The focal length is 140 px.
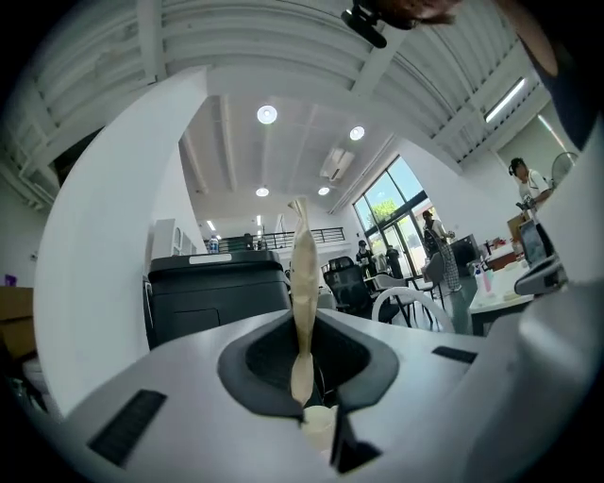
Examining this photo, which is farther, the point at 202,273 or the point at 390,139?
the point at 390,139

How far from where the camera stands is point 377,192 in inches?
214.01

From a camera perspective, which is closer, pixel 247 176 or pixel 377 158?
pixel 377 158

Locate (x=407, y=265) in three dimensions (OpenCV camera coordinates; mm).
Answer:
(3909, 896, 4602)

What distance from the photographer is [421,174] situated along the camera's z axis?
3.33 m

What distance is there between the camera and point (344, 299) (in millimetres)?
1566

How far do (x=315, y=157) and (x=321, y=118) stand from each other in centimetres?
155.2

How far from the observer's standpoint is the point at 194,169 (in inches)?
162.70

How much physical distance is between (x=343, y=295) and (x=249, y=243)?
4663 millimetres

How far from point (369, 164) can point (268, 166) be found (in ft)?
12.70

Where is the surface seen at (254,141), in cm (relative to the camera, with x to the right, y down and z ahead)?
(-170.9, -353.9, 430.2)

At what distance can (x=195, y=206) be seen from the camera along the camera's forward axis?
494.8cm

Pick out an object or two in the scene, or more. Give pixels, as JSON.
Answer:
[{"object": "toothbrush", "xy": [304, 284]}]

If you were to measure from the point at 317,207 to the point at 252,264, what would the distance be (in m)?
6.92

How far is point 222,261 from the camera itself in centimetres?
38.7

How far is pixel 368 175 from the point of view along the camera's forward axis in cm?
521.6

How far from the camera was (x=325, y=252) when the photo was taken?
6.35 m

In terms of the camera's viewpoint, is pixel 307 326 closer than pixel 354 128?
Yes
